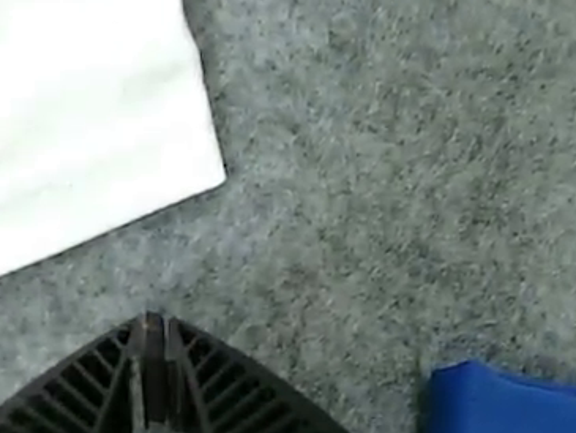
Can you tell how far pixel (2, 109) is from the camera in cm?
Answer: 12.8 cm
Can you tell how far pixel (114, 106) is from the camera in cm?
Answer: 13.4 cm
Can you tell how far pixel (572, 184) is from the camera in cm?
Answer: 16.8 cm
